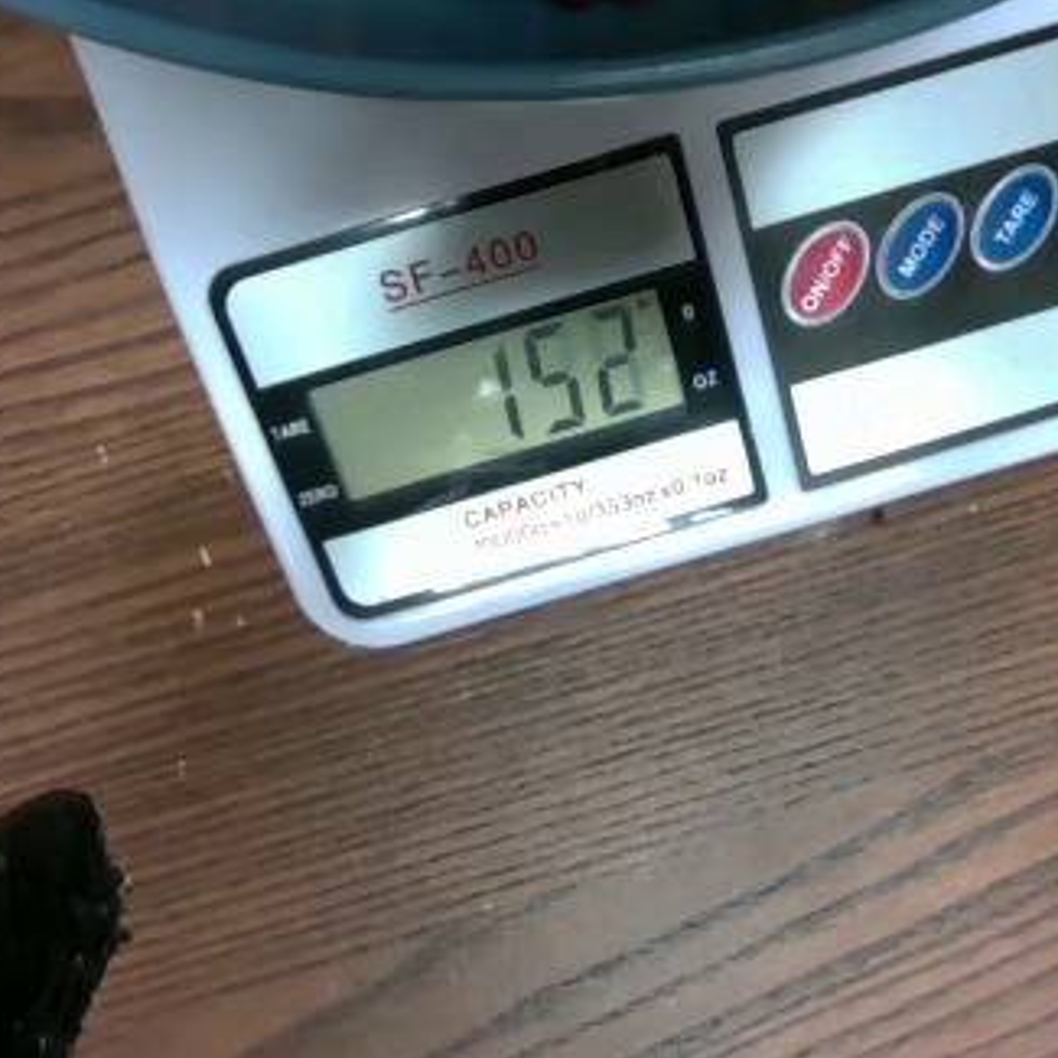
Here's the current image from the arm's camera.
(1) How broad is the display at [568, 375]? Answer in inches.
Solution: Somewhere near 0.7 inches.
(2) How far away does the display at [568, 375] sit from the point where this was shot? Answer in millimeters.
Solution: About 155 millimeters from the camera.
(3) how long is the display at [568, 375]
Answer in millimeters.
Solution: I'd put the display at [568, 375] at 52 millimeters.
